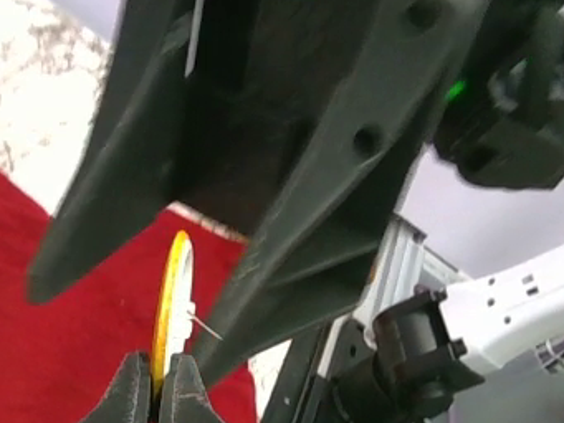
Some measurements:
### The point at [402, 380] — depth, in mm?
520 millimetres.

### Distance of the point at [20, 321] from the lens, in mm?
473 millimetres.

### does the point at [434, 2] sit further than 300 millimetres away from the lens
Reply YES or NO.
NO.

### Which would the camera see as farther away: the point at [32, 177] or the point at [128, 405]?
The point at [32, 177].

